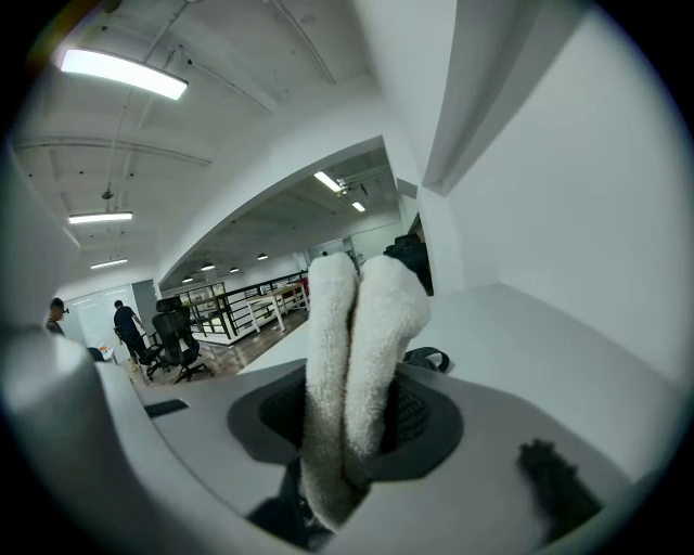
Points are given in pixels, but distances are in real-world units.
measured distance the spot at (x=326, y=272) to the spot at (x=251, y=195): 97.6 in.
range to the spot at (x=459, y=243): 43.1 in.
foreground pick, the spot at (x=484, y=201) vs the spot at (x=241, y=357): The spot at (x=484, y=201).
